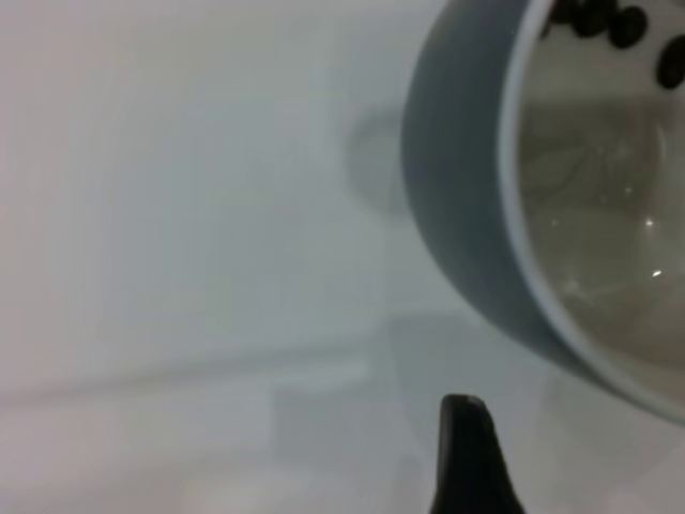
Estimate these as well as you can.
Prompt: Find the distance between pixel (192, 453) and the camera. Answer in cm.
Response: 19.0 cm, roughly.

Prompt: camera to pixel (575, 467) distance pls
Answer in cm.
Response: Maybe 18.5 cm.

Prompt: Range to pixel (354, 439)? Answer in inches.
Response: The camera is 7.3 in from pixel (354, 439).

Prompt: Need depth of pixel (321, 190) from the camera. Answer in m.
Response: 0.173 m.

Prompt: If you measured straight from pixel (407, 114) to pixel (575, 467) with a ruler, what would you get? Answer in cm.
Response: Approximately 10.9 cm.

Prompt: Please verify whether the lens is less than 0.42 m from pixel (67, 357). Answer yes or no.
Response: Yes.

